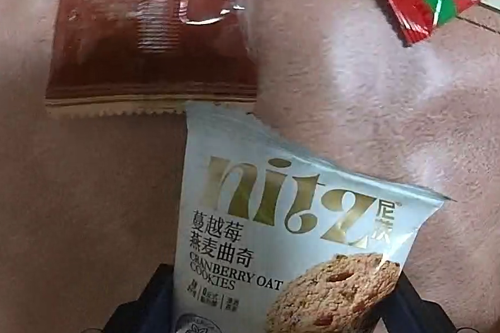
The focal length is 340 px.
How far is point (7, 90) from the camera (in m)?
0.100
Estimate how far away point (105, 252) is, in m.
0.113
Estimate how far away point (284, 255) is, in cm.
8.8
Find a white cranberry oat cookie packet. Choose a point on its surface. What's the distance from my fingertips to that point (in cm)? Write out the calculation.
Where the fingertips would meet: pixel (279, 270), depth ~ 13.1 cm
White cranberry oat cookie packet: pixel (291, 266), depth ~ 8.9 cm
Ahead = object depth - fingertip depth = 8.9 - 13.1 = -4.2 cm
Right of the fingertips ~ 0.3 cm
Down from the fingertips ~ -1.2 cm
Distance = sqrt(ahead**2 + right**2 + down**2) = sqrt((-4.2)**2 + 0.3**2 + (-1.2)**2) = 4.4 cm
